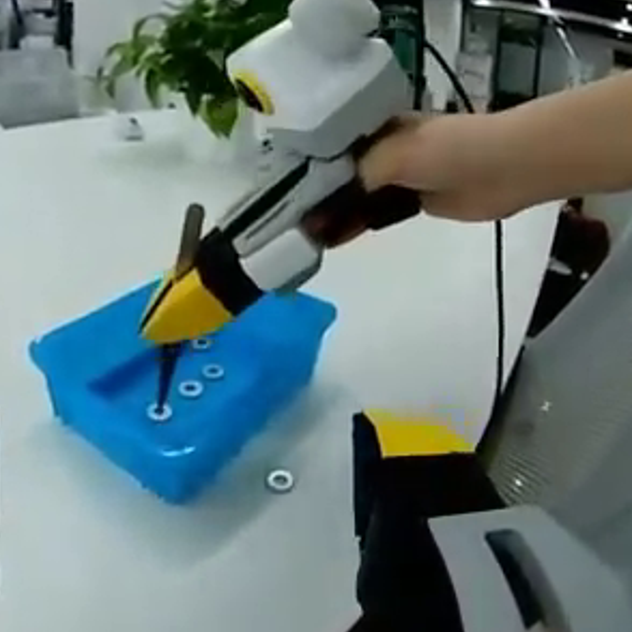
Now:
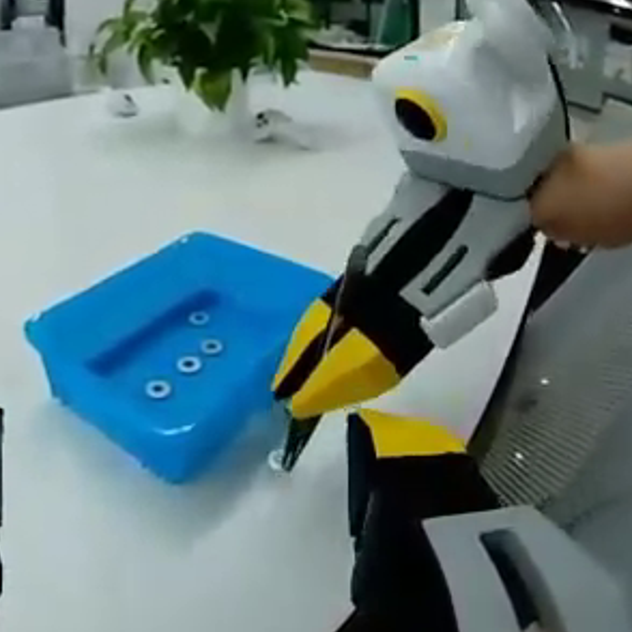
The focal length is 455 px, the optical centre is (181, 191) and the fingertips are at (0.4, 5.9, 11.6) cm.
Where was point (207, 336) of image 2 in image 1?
[209, 361]
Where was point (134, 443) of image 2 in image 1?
[134, 464]
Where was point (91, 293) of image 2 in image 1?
[95, 316]
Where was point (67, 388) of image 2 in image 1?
[69, 407]
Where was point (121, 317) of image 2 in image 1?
[125, 340]
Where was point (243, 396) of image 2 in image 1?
[245, 419]
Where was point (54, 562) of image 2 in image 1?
[53, 574]
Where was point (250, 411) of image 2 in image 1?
[251, 434]
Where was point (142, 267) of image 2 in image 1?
[146, 292]
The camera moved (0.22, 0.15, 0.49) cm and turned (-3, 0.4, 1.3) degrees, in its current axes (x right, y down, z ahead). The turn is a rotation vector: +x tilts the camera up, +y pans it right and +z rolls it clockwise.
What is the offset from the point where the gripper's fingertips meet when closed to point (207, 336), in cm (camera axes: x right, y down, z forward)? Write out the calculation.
In image 1: (209, 361)
Lens distortion: small
Without the rotation = (209, 361) rotated by (3, -0.4, -1.3) degrees = (209, 334)
Disparity in x = 209 - 207 = 2 px, too small to triangulate
Estimated depth: about 31.5 cm
Right of the camera: about 1.9 cm
Down from the camera: about 10.4 cm
From the fingertips = (right, down, depth) - fingertips = (1.9, 10.4, 31.5) - (0.4, 5.9, 11.6) = (1.5, 4.5, 19.9) cm
If I closed now, would that point be between the fingertips? no
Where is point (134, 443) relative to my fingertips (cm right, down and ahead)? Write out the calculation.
In image 1: (134, 464)
Lens distortion: too large to triangulate
Estimated depth: about 20.6 cm
Right of the camera: about -2.4 cm
Down from the camera: about 12.9 cm
From the fingertips = (right, down, depth) - fingertips = (-2.4, 12.9, 20.6) - (0.4, 5.9, 11.6) = (-2.8, 7.0, 9.0) cm
If I closed now, would that point be between the fingertips? no
